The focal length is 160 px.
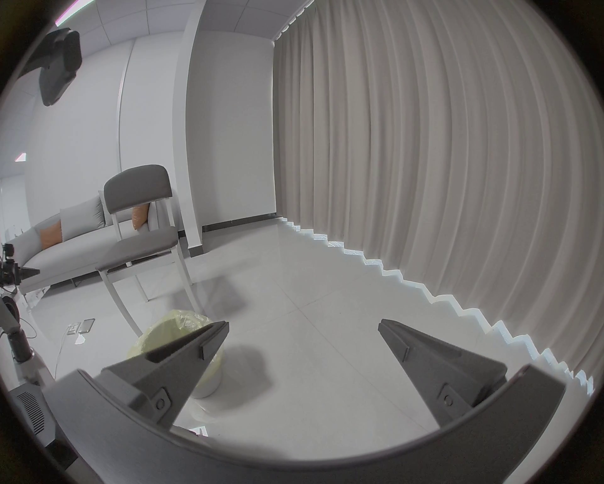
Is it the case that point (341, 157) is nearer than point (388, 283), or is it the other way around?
point (388, 283)

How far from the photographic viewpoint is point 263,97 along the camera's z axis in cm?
179.6

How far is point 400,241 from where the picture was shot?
981 mm

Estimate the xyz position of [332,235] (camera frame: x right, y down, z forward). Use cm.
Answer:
(29.6, -6.4, 154.9)

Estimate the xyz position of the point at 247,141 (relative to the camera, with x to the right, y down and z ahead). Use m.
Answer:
(-0.726, -1.350, 1.926)

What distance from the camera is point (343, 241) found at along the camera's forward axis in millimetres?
1498

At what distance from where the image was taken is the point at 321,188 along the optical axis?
5.069 ft

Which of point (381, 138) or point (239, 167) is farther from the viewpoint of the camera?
point (239, 167)

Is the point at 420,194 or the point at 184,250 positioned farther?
the point at 184,250

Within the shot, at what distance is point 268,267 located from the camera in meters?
1.202

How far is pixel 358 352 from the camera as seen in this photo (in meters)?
0.573

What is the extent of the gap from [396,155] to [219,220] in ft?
6.922

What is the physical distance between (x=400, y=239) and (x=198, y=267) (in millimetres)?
1530

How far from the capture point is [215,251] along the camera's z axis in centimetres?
147.5

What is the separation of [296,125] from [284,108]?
1.422ft

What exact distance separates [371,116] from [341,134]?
30.5cm

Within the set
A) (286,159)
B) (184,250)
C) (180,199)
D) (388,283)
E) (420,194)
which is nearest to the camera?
(420,194)

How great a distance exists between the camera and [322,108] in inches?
48.99

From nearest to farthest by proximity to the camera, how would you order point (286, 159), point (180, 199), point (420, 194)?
point (420, 194) → point (180, 199) → point (286, 159)

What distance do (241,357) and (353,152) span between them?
55.42 inches

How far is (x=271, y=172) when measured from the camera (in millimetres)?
2259

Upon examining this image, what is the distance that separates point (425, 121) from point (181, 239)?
2530 mm

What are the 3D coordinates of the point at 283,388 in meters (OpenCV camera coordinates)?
(-0.063, 0.508, 0.452)
